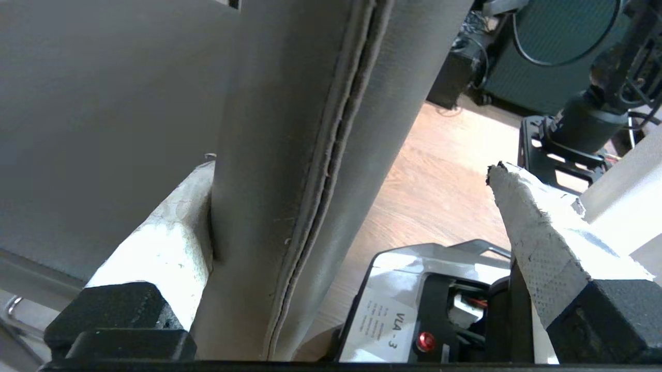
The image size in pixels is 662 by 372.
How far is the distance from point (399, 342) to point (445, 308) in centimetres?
11.6

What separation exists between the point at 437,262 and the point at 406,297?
0.366 feet

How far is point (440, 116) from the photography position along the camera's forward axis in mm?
1560

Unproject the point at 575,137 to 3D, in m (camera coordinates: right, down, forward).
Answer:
(0.402, -0.089, 0.551)

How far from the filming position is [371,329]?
519 millimetres

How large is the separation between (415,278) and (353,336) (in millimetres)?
162

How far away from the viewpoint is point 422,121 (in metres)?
1.499

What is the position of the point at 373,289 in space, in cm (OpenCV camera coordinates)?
(7.1, 16.7, 57.3)

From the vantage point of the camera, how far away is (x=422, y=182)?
1.248 metres

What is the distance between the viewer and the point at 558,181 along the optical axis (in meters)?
0.551

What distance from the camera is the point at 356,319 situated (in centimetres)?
52.9

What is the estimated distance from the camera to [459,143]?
57.78 inches

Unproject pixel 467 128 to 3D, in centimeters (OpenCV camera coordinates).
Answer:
(62.8, -29.0, 155.4)

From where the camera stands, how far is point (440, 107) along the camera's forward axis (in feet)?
5.227

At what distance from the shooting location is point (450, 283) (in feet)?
2.006
